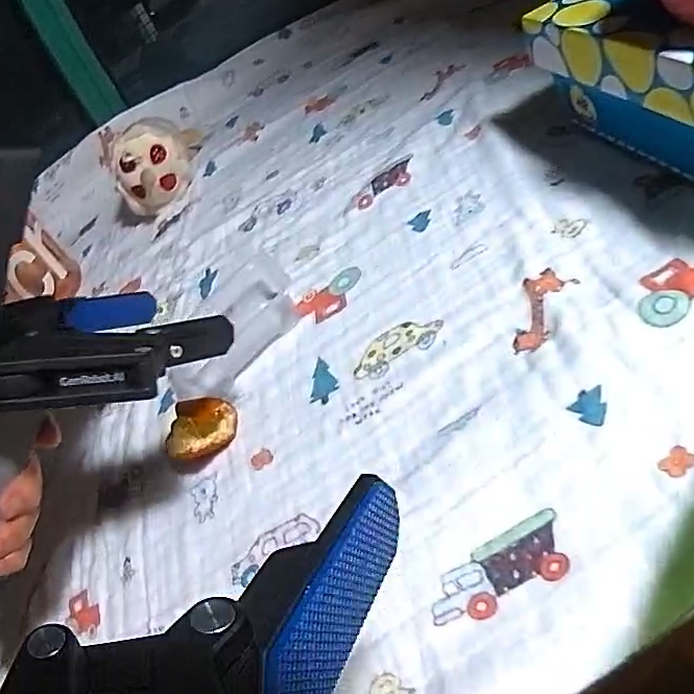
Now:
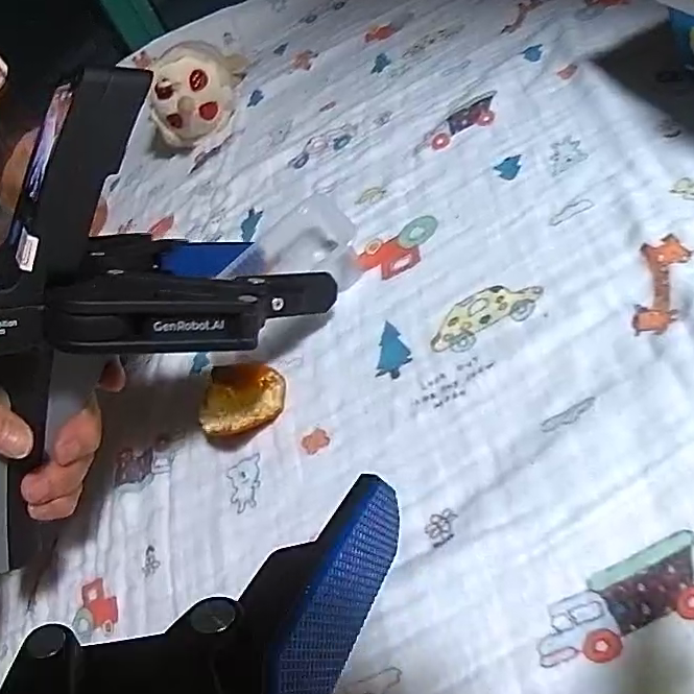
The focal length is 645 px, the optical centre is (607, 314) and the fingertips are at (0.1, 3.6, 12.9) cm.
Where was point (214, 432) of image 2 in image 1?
[179, 458]
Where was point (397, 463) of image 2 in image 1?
[324, 472]
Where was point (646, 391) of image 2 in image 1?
[520, 398]
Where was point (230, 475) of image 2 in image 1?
[192, 493]
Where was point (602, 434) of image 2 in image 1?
[484, 436]
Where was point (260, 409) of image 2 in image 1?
[217, 436]
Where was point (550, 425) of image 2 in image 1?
[444, 431]
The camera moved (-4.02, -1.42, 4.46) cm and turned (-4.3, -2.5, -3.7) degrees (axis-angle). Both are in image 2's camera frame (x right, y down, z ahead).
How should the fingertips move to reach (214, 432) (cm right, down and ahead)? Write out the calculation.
Same point in image 1: (179, 458)
Lens distortion: too large to triangulate
Estimated depth: about 24.8 cm
Right of the camera: about -17.7 cm
Down from the camera: about 5.3 cm
From the fingertips = (right, down, depth) - fingertips = (-17.7, 5.3, 24.8) - (0.1, 3.6, 12.9) = (-17.8, 1.7, 11.9) cm
Between the fingers? no
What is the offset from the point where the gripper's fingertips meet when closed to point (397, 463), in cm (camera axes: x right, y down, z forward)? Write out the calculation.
Same point in image 1: (324, 472)
Lens distortion: too large to triangulate
Estimated depth: about 23.5 cm
Right of the camera: about -8.1 cm
Down from the camera: about 5.8 cm
From the fingertips = (right, down, depth) - fingertips = (-8.1, 5.8, 23.5) - (0.1, 3.6, 12.9) = (-8.2, 2.2, 10.6) cm
Between the fingers? no
